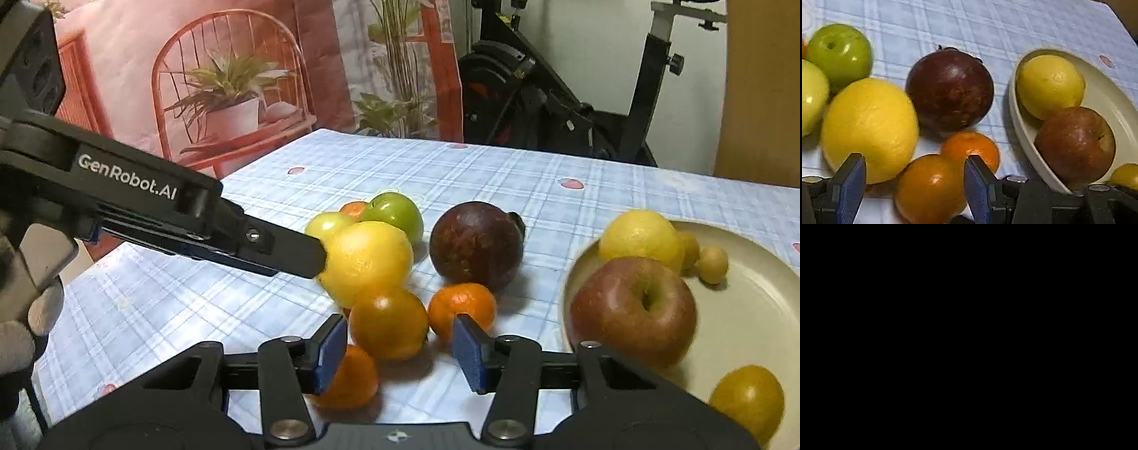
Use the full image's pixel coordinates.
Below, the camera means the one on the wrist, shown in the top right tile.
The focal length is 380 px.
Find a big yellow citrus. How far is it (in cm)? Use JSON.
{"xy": [871, 129], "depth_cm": 18.8}
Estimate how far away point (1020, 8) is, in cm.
46.8
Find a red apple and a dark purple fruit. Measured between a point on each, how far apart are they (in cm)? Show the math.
Red apple: pixel (1075, 146), depth: about 24.5 cm
Dark purple fruit: pixel (951, 87), depth: about 23.6 cm
Gap in the image plane: about 9.9 cm
Depth gap = 24.5 - 23.6 = 0.9 cm
Distance = sqrt(gap in the image plane^2 + depth gap^2) = sqrt(9.9^2 + 0.9^2) = 9.9 cm
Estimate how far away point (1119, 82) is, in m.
0.46
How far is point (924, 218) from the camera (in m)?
0.20
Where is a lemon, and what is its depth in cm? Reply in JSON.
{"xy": [1052, 86], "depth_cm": 29.2}
